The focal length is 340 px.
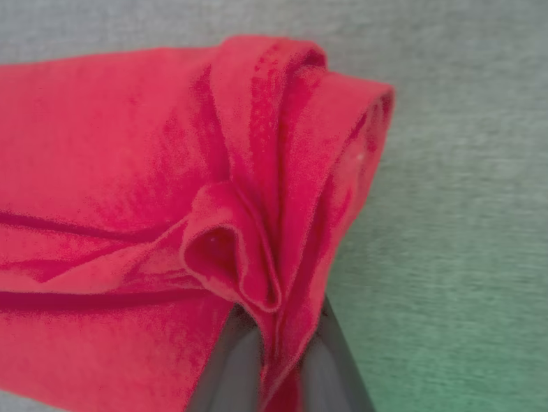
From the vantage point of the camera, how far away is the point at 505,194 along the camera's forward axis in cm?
8.5

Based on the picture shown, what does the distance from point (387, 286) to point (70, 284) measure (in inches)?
3.84

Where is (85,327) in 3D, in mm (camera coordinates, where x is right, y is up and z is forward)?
(-64, -41, 113)

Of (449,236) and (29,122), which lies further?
(29,122)

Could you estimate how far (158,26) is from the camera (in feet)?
0.347

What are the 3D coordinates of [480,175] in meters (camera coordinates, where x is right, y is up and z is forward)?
(0.052, 0.008, 0.086)

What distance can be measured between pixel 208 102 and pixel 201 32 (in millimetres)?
24

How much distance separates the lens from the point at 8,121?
11.4cm

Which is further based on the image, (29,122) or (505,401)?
(29,122)

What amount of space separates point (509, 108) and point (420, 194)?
0.097 feet

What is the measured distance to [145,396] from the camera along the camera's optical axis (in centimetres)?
10.9

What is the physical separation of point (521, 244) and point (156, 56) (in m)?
0.112

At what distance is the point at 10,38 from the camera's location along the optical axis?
119mm

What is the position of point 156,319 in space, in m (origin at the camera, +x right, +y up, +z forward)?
(-0.037, -0.036, 0.106)

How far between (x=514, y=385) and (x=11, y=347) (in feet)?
0.539

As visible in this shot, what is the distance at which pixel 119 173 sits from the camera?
0.337ft

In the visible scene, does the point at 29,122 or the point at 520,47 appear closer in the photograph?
the point at 520,47

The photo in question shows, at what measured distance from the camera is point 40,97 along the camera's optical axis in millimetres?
111

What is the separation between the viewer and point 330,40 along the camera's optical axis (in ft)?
0.309

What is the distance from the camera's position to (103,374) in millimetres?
113

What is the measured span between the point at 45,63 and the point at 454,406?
0.534 feet
